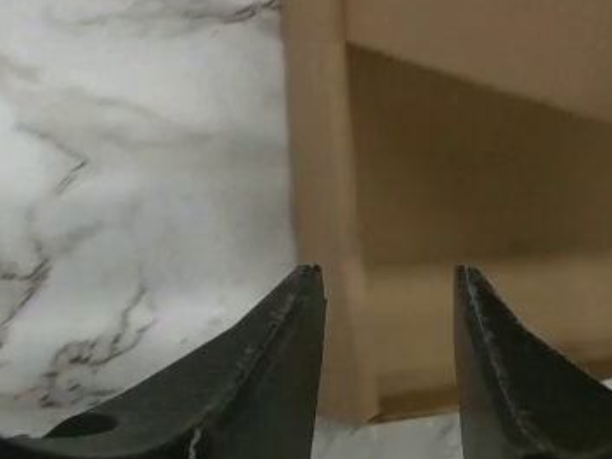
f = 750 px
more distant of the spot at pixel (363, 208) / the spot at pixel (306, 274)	spot at pixel (363, 208)
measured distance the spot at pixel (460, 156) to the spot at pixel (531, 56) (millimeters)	115
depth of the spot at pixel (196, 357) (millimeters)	102
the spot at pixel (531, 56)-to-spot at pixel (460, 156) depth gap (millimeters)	114
